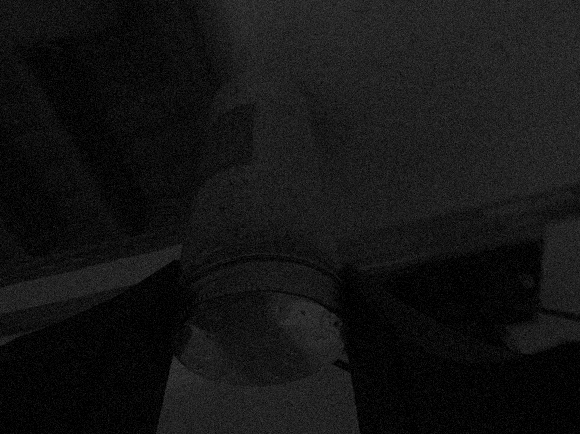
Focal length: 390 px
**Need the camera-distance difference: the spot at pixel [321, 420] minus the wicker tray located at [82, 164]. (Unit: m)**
0.241

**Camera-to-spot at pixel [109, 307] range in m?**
0.096

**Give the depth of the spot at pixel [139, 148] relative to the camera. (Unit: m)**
0.308

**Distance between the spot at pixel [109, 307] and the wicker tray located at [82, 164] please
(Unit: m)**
0.198

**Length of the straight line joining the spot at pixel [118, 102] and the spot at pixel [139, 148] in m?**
0.038

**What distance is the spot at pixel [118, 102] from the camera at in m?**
0.290

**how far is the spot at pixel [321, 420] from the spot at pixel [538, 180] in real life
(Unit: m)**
0.384

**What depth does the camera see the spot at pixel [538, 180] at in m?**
0.332

